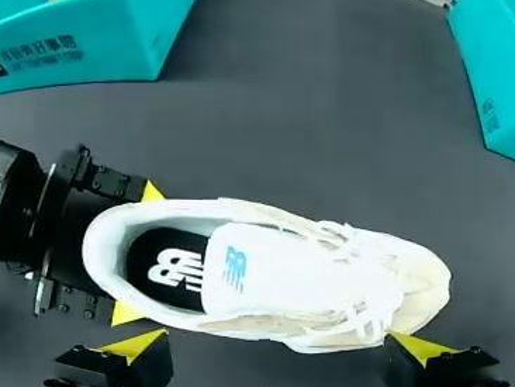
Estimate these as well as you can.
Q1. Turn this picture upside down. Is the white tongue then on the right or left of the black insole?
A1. left

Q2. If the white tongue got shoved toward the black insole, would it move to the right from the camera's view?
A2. no

